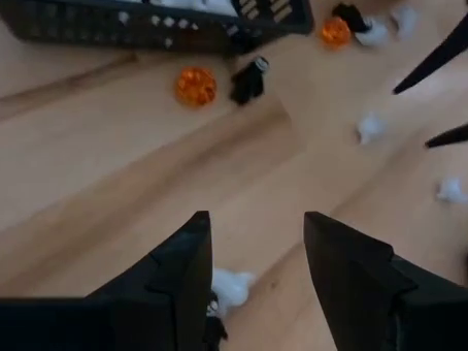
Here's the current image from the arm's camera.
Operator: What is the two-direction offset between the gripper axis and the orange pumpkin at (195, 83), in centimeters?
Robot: You'd move 3.3 cm to the left and 3.5 cm up.
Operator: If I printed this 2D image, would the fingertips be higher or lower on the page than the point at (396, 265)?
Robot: In the 2D image, the fingertips appear higher than the point at (396, 265).
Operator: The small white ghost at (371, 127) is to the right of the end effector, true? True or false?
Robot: true
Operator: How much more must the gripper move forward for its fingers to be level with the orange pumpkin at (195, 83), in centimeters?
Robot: Something like 10.1 cm.
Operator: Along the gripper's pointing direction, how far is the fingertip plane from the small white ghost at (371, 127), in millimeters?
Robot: 161 mm in the pointing direction.
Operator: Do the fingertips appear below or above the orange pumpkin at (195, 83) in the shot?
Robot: In the shot, the fingertips are below the orange pumpkin at (195, 83).
